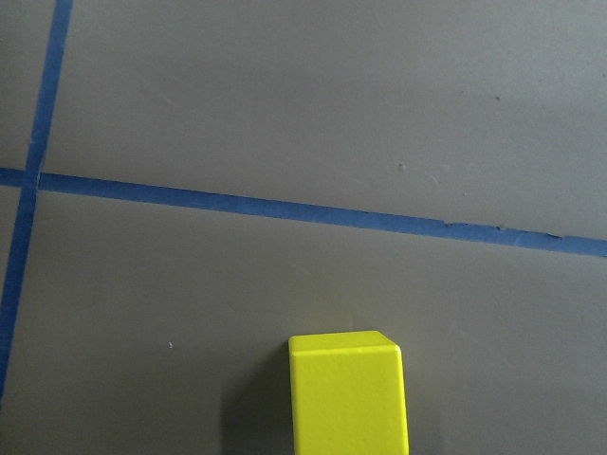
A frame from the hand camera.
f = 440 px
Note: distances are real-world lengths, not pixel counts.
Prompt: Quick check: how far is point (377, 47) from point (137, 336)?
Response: 21.4 cm.

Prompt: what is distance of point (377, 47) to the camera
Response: 26.0 cm.

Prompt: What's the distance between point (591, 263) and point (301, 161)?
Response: 17.7 cm.

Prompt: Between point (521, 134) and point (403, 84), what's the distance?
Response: 7.5 cm.

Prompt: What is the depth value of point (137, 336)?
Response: 23.9 cm.

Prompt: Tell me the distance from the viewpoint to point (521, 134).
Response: 25.9 cm.

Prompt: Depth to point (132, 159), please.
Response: 24.8 cm.

